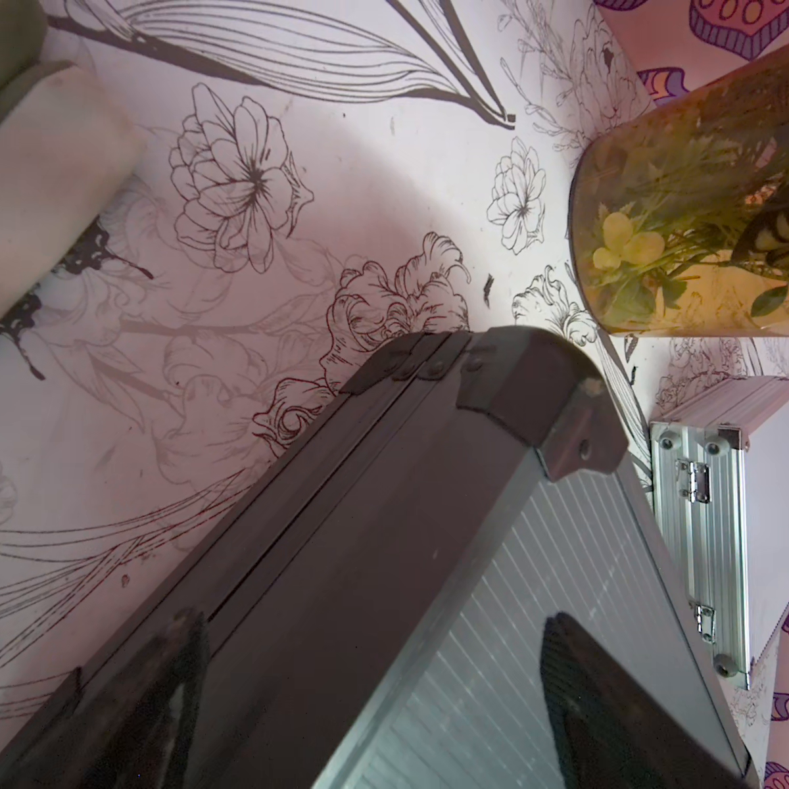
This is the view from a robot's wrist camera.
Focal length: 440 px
(1) What's the distance between the gripper's fingertips and the small silvery case near <752, 532>? Measure in cm. Digits only.
Solution: 40.5
